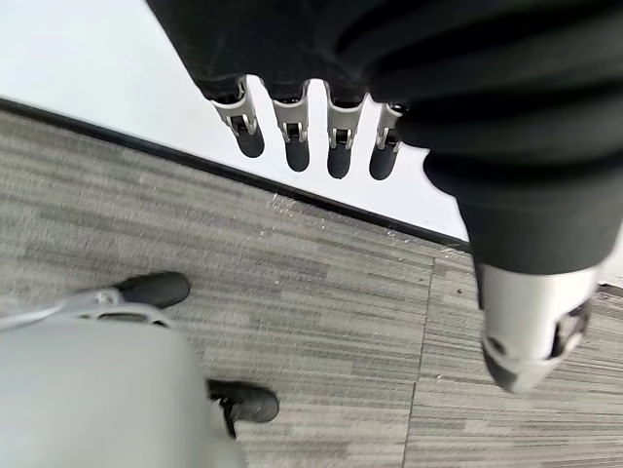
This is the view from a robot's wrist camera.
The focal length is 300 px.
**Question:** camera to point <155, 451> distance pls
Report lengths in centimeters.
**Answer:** 16.0

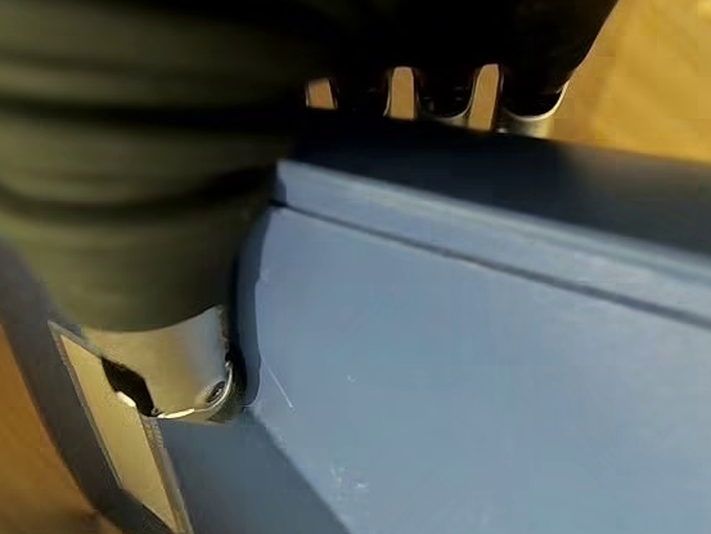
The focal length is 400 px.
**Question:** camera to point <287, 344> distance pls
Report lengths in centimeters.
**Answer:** 8.5

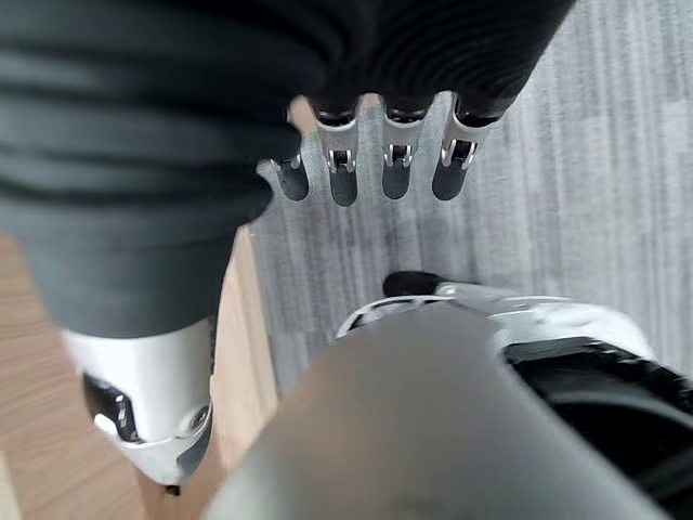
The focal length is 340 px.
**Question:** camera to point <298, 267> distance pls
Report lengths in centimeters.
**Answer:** 61.8

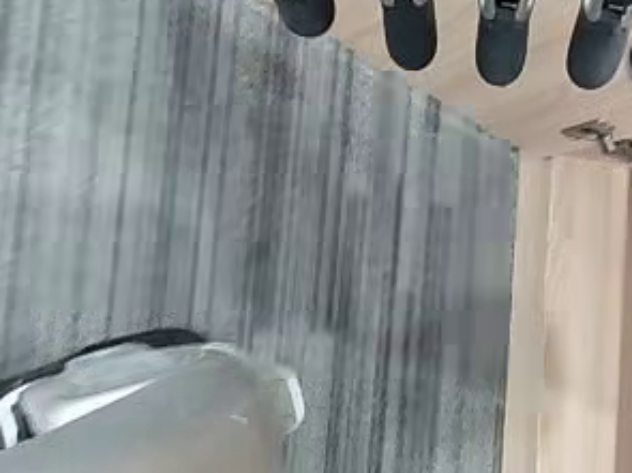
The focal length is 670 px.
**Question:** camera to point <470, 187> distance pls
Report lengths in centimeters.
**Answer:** 64.3

